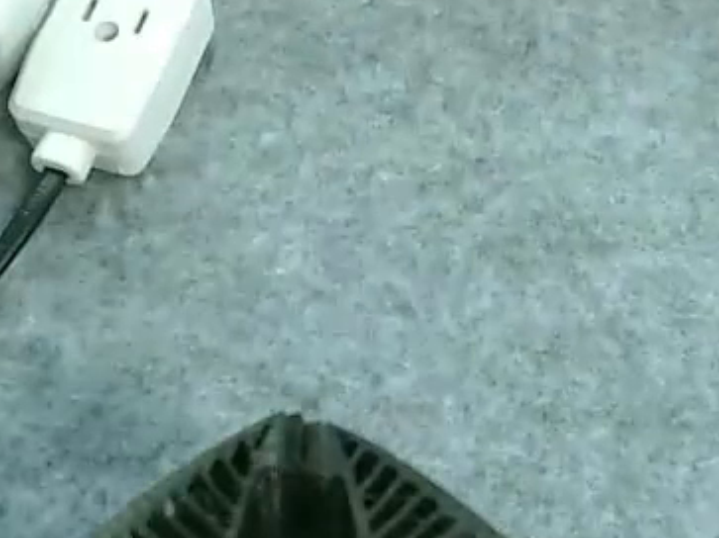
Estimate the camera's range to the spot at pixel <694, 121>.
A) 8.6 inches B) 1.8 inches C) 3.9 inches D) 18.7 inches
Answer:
A
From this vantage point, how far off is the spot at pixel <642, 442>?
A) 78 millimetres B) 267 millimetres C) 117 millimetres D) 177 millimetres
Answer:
D
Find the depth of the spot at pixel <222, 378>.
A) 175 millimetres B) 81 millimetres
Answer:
A
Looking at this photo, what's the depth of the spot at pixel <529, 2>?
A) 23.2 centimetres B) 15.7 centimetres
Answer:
A
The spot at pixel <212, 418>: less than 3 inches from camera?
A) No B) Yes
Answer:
A
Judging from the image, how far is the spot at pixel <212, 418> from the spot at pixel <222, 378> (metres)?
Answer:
0.008 metres
